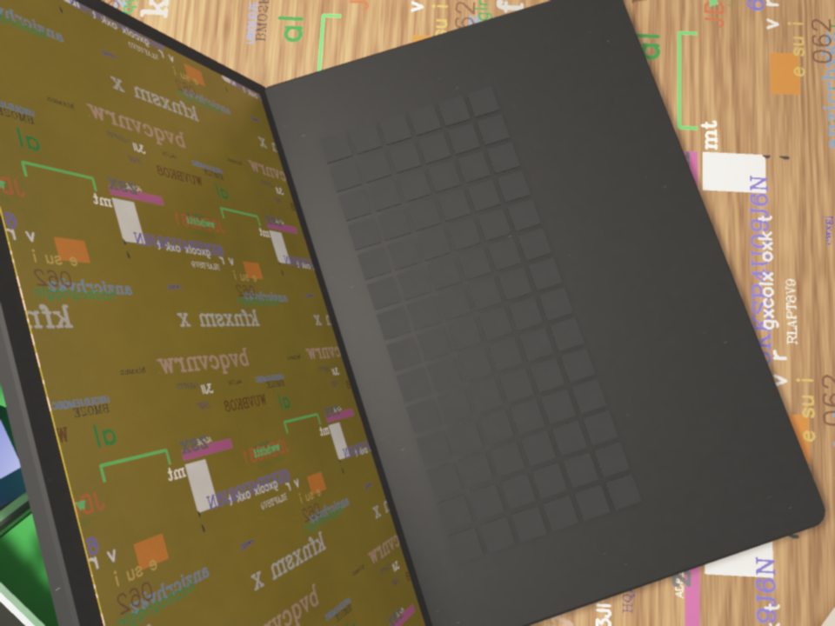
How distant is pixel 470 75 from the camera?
17.43 inches

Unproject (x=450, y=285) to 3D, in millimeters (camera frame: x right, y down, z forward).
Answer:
(20, -16, 423)

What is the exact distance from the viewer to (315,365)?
1.244 feet

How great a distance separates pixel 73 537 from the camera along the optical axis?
0.711 feet

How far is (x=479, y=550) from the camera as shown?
1.314 ft

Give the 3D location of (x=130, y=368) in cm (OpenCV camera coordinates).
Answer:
(-10.5, 2.0, 26.1)

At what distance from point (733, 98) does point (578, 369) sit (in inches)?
8.03

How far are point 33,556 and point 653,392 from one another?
14.59 inches

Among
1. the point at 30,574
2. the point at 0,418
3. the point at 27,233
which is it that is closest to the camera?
the point at 27,233

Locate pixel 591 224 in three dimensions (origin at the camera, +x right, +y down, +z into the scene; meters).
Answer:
(0.105, -0.053, 0.429)

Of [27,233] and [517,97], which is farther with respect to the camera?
[517,97]

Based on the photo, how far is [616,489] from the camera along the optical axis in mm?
405

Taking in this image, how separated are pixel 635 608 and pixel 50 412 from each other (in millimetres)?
333

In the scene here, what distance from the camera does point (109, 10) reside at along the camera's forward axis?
1.070ft

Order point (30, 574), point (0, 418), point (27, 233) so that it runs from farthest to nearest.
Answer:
point (30, 574)
point (0, 418)
point (27, 233)

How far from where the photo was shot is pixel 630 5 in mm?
462

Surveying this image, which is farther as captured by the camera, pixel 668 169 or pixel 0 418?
pixel 668 169

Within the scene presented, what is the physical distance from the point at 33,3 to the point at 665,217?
34.2cm

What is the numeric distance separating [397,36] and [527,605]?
355 mm

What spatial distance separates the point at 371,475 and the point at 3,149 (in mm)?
238

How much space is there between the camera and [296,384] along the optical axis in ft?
1.17

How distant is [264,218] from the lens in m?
0.39
